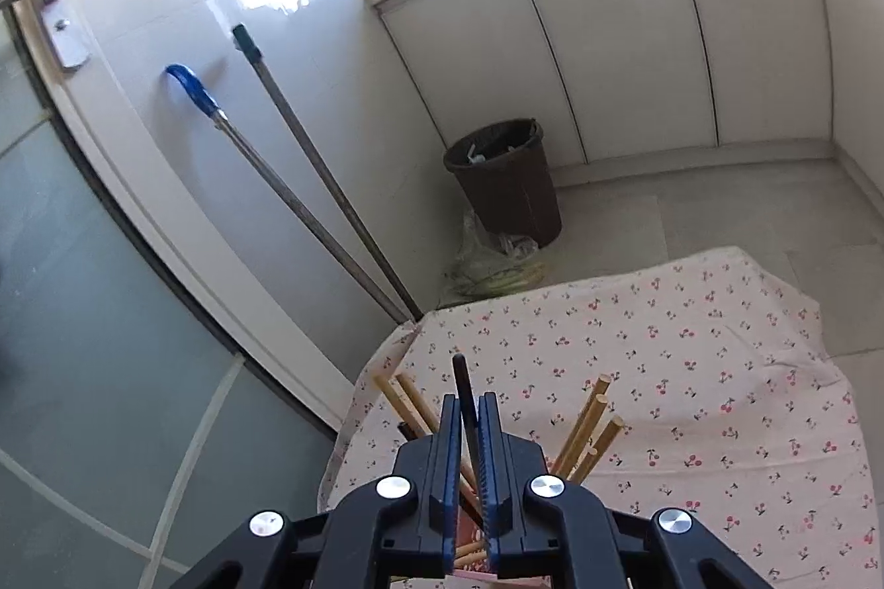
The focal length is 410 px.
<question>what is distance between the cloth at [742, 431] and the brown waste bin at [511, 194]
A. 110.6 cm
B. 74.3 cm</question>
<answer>B</answer>
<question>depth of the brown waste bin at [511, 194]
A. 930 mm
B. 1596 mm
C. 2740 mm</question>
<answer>A</answer>
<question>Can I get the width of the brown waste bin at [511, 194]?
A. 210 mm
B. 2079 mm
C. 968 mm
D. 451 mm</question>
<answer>A</answer>
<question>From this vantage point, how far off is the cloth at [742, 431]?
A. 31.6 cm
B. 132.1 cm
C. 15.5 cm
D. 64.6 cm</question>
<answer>A</answer>
